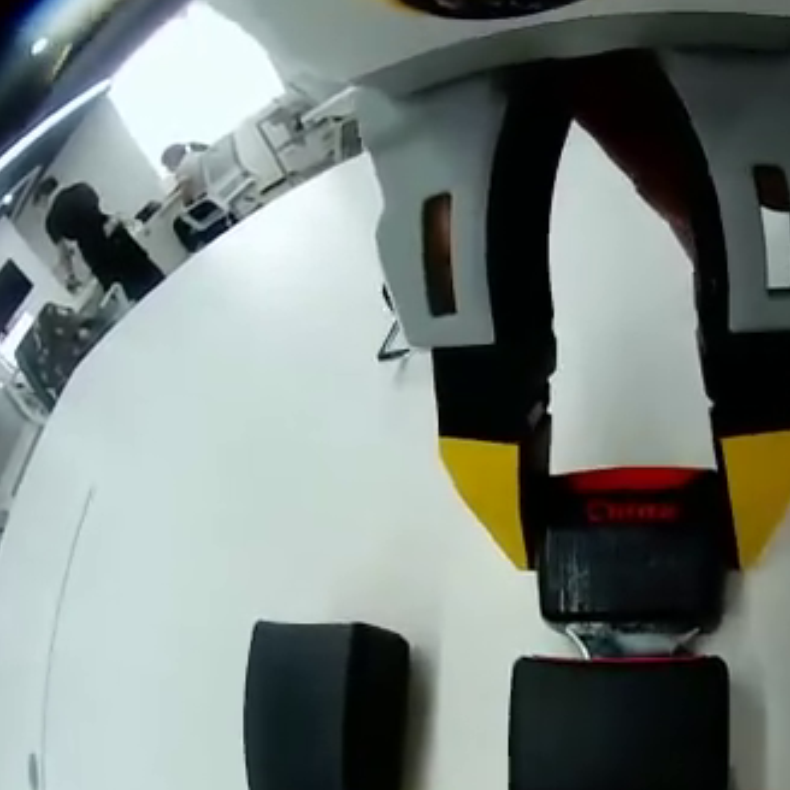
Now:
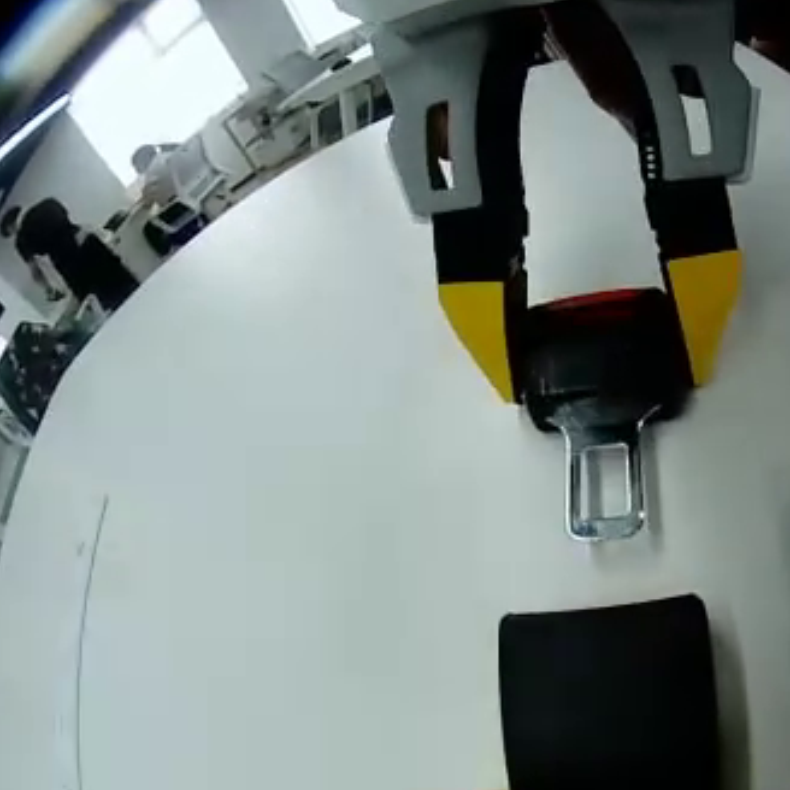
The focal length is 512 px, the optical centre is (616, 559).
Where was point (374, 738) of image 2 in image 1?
[212, 686]
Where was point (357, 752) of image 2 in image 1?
[202, 696]
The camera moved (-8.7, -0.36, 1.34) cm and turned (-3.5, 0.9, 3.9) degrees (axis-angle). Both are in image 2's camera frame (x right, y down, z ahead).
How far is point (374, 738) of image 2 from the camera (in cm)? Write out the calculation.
In image 1: (212, 686)
Lens distortion: too large to triangulate
Depth ~ 14.4 cm
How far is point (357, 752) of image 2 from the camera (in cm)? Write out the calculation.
In image 1: (202, 696)
Lens distortion: too large to triangulate
Depth ~ 14.4 cm
